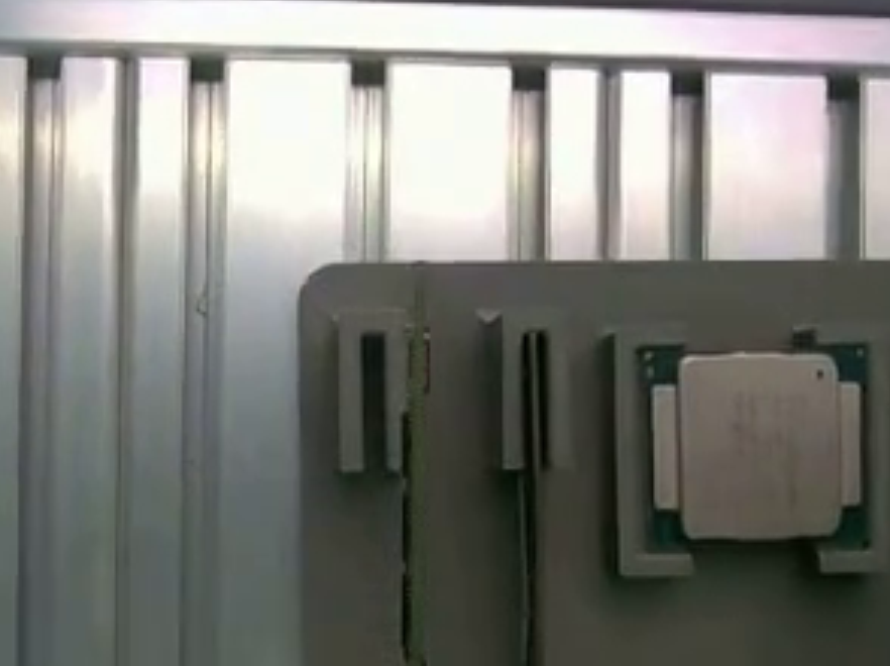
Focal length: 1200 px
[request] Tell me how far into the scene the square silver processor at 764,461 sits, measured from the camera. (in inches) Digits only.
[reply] 10.8
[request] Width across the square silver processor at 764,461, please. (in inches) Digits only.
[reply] 1.5
